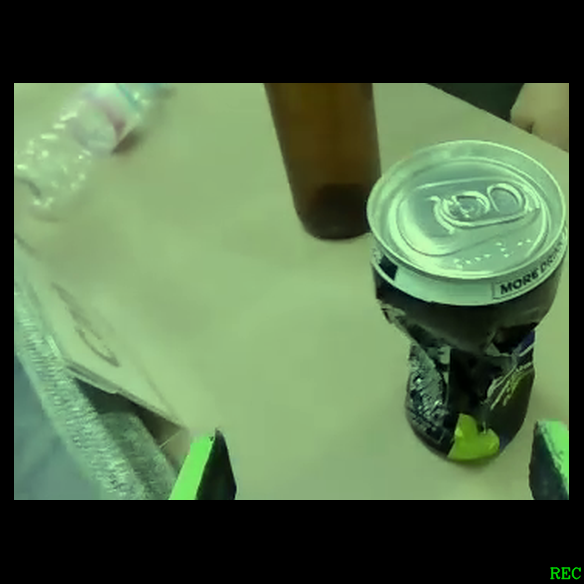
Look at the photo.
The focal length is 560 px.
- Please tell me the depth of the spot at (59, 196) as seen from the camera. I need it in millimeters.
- roughly 399 mm
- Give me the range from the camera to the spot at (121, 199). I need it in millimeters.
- roughly 390 mm
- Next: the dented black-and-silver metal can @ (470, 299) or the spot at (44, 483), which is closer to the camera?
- the dented black-and-silver metal can @ (470, 299)
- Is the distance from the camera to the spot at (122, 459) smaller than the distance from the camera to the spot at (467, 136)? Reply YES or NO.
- YES
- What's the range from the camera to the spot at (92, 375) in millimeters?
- roughly 213 mm
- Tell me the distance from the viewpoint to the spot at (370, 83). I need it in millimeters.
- roughly 262 mm
